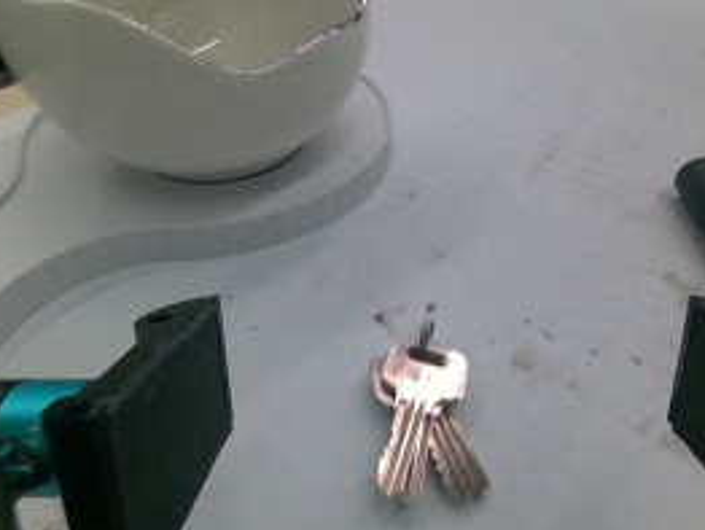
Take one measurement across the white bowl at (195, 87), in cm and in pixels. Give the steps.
Real size ≈ 11.3 cm
Opposite edges: (28, 90), (351, 90)
Size in the image = 351 - 28 = 323 px
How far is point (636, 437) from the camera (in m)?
0.178
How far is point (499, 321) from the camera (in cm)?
21.0
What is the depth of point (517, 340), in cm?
20.4
